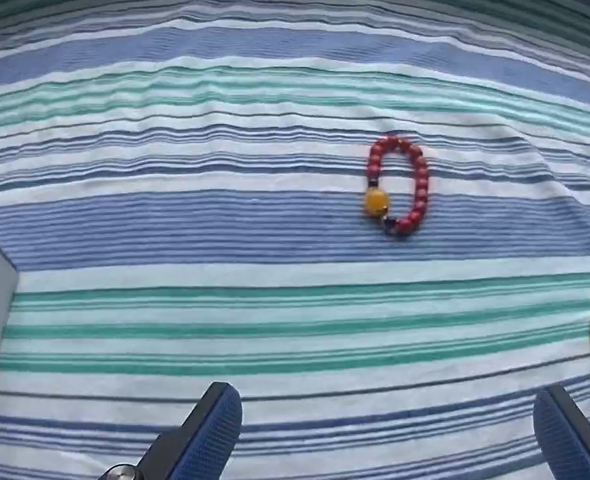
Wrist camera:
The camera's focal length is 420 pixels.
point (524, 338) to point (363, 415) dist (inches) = 4.2
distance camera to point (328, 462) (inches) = 7.0
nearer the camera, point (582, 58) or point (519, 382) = point (519, 382)
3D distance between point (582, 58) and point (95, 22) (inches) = 22.1
